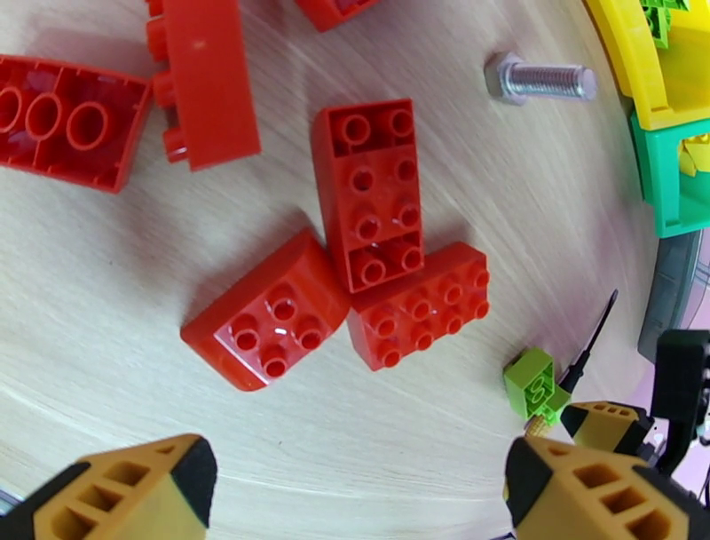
220 millimetres — is the bolt near (540, 80) closer than that to the camera? True or false?
True.

Of the surface at (469, 22) and the surface at (114, 49), which sits deeper in the scene?
surface at (469, 22)

Between the surface at (413, 391) and the surface at (484, 506), which is at greater depth?
surface at (484, 506)

From where this photo was taken, how far away is the surface at (202, 231) (mm)? No need to be exact. Digits only.
119

What's the camera's distance to the surface at (569, 417) (mm)? No need to be exact. Digits only.
232

What depth would a depth sensor at the camera report for the surface at (203, 219) (mm)? No need to be exact. Digits only.
118

